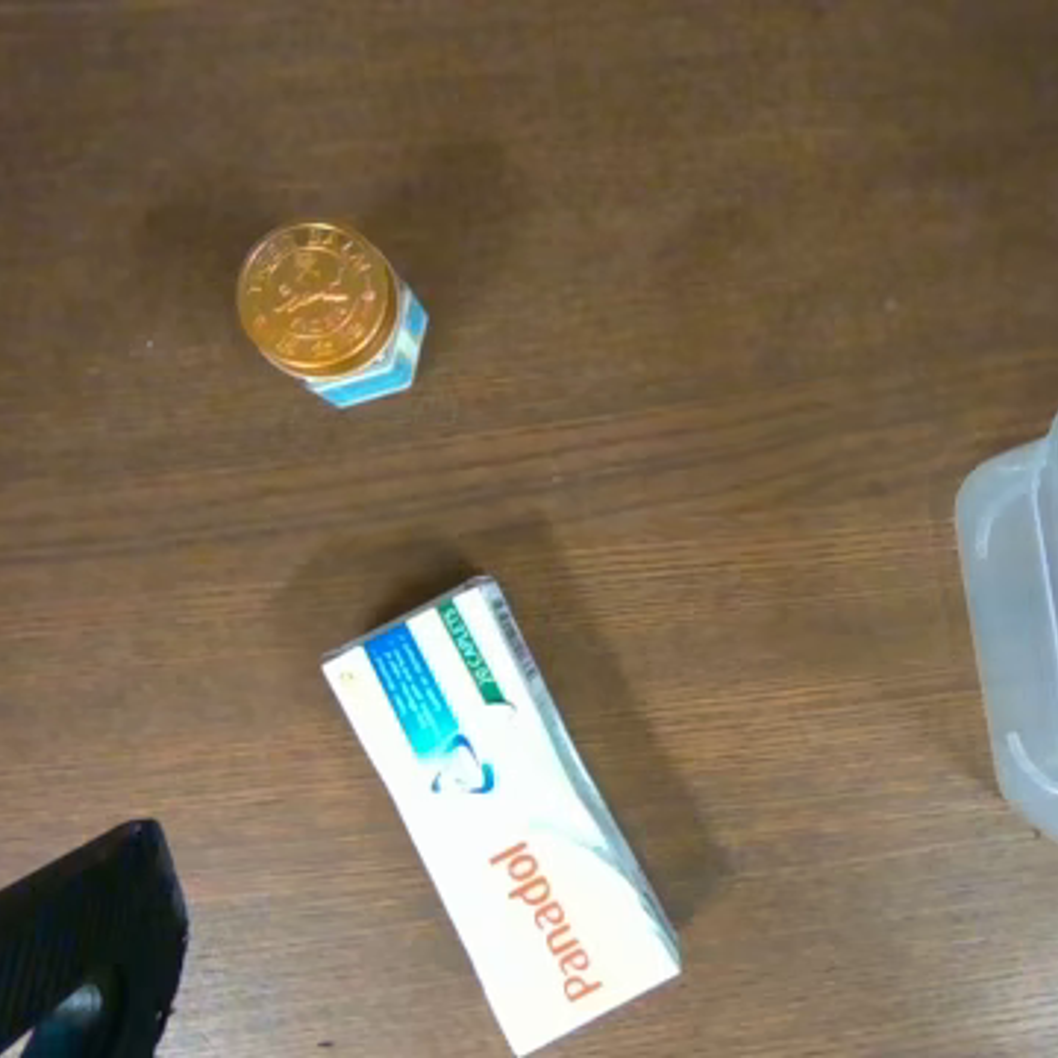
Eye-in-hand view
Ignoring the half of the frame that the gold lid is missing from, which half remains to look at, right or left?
Left.
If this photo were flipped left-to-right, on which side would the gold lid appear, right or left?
Right.
